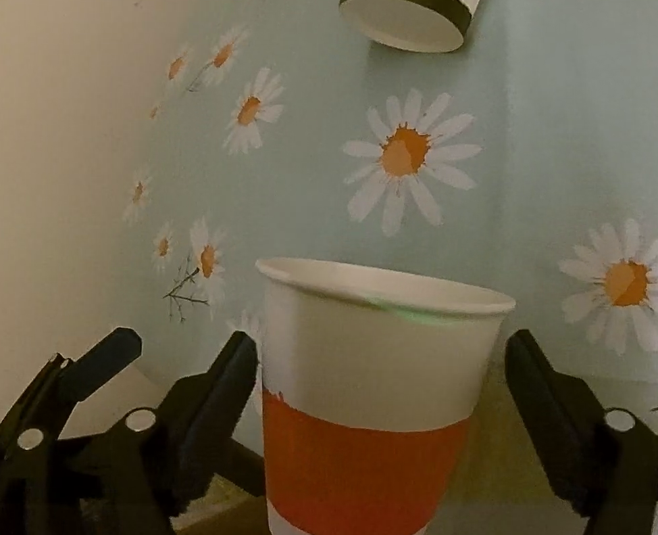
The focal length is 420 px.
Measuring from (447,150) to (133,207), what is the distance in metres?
0.328

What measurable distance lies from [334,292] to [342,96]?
0.145 metres

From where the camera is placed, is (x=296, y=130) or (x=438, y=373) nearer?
(x=438, y=373)

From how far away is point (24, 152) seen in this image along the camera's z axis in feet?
1.703

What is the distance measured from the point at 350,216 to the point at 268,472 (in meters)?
0.112

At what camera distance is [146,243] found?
1.097ft

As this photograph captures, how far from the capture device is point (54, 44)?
0.516 meters

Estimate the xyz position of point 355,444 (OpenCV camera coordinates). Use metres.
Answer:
(0.005, 0.041, 0.090)

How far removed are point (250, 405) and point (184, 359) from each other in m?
0.077

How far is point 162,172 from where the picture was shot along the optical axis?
337mm

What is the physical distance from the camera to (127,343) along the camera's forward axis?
19.0cm

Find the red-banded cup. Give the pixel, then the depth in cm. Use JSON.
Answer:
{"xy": [363, 414], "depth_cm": 8.8}

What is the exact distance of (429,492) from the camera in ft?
0.330

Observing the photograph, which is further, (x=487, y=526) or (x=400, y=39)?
(x=400, y=39)

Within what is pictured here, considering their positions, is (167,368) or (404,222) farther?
(167,368)

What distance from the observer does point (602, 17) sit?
0.362 feet

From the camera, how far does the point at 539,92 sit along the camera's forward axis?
5.04 inches

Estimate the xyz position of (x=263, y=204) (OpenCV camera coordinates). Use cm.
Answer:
(-3.7, -3.4, 22.6)
